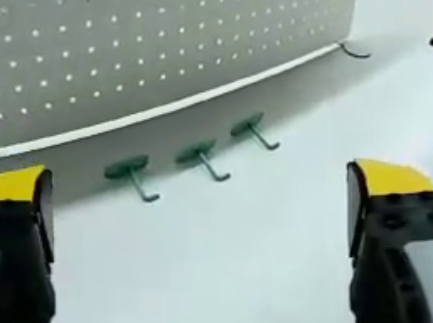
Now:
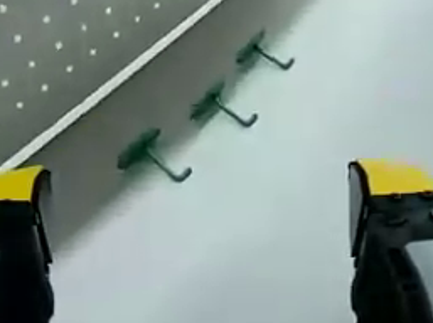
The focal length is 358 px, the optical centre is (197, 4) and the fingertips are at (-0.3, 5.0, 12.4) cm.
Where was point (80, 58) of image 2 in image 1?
[107, 89]
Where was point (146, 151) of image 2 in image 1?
[130, 172]
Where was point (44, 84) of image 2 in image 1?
[73, 97]
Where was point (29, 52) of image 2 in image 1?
[70, 68]
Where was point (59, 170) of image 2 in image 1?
[58, 169]
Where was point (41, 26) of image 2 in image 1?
[85, 52]
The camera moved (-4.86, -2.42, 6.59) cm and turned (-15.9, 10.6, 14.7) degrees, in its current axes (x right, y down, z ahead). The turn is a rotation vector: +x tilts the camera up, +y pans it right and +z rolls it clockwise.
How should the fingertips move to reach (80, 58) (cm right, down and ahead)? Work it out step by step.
In image 1: (107, 89)
Lens distortion: too large to triangulate
Depth by eye ≈ 27.9 cm
Right of the camera ≈ -9.6 cm
Down from the camera ≈ 4.4 cm
From the fingertips = (right, down, depth) − fingertips = (-9.6, 4.4, 27.9) − (-0.3, 5.0, 12.4) = (-9.3, -0.6, 15.5) cm
If I closed now, would that point be between the fingertips? no
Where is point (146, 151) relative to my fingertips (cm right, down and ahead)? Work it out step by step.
In image 1: (130, 172)
Lens distortion: too large to triangulate
Depth by eye ≈ 25.8 cm
Right of the camera ≈ -3.9 cm
Down from the camera ≈ 11.4 cm
From the fingertips = (right, down, depth) − fingertips = (-3.9, 11.4, 25.8) − (-0.3, 5.0, 12.4) = (-3.6, 6.4, 13.4) cm
If I closed now, would that point be between the fingertips? no
